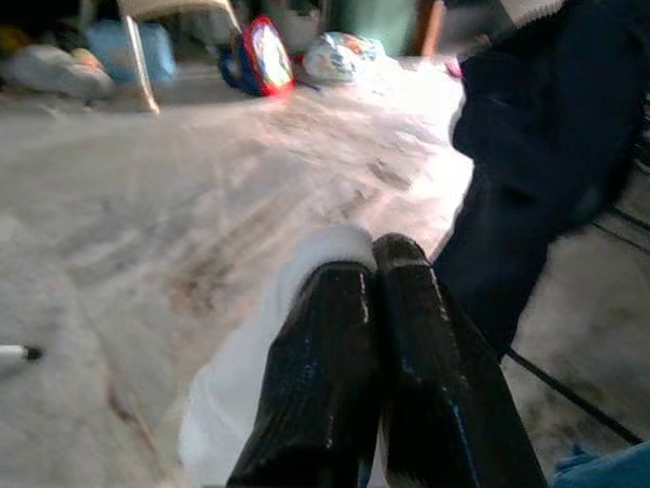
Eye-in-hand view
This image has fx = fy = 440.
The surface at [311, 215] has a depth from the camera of 51 inches.
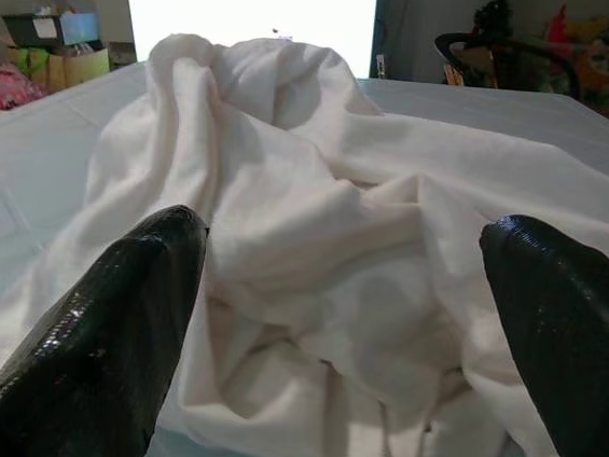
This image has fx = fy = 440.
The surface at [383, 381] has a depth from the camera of 7 inches.
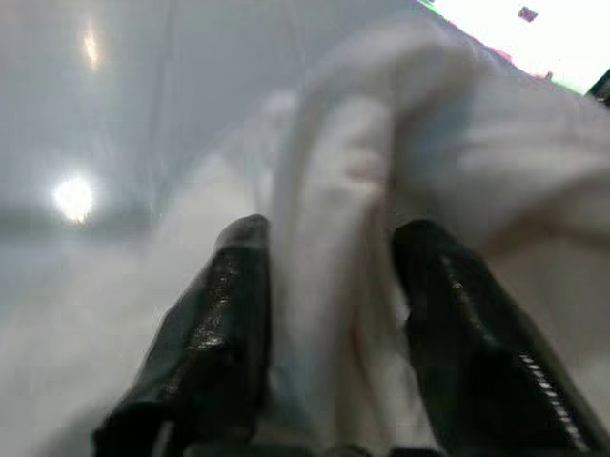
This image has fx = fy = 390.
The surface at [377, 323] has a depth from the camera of 3 inches.
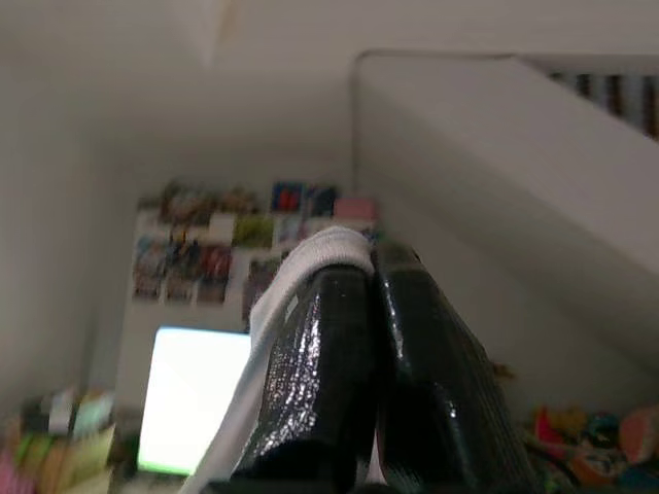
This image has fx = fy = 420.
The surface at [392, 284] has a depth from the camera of 3 inches.
